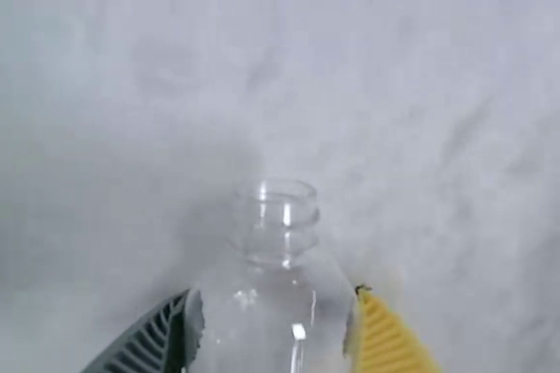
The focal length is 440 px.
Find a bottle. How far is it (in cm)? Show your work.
Pixel: (268, 317)
Edges: (186, 322), (349, 328)
Size in pixels = √((349 - 186)² + (328 - 322)²) = 163 px
True size ≈ 4.4 cm
Distance from the camera = focal length · true size / size in pixels = 440 · 4.4 / 163 = 11.9 cm
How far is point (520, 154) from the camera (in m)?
0.112
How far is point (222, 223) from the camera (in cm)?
12.0
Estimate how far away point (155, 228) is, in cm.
12.2
